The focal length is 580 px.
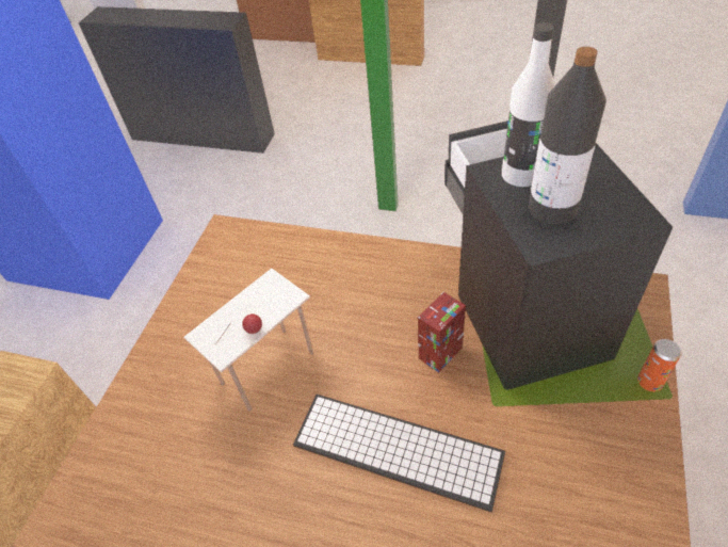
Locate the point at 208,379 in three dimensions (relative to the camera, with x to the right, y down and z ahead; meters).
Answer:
(-0.377, 0.256, 1.410)

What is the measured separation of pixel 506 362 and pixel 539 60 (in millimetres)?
617

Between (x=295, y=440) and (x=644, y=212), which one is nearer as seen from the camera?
(x=644, y=212)

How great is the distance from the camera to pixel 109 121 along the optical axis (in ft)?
7.55

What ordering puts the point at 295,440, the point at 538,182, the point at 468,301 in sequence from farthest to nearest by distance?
the point at 468,301
the point at 295,440
the point at 538,182

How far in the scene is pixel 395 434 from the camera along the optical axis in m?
1.26

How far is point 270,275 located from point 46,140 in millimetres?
1212

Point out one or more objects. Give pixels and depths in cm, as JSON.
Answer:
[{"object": "keyboard", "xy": [403, 451], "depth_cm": 123.4}, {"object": "bottle", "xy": [567, 141], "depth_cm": 93.0}, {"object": "ball", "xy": [252, 323], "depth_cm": 119.4}]

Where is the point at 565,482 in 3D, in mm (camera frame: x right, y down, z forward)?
(405, 421, 1183)

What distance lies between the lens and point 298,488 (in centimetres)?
121.7

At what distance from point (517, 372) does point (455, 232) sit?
134.0 cm

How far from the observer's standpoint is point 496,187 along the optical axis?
114.4cm

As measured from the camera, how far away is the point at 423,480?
119.1 centimetres

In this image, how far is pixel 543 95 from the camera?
99.3 cm

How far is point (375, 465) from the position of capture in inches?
48.01

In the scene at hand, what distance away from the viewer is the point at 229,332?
123.2 centimetres

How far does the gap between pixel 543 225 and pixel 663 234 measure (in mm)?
206

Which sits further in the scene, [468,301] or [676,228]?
[676,228]
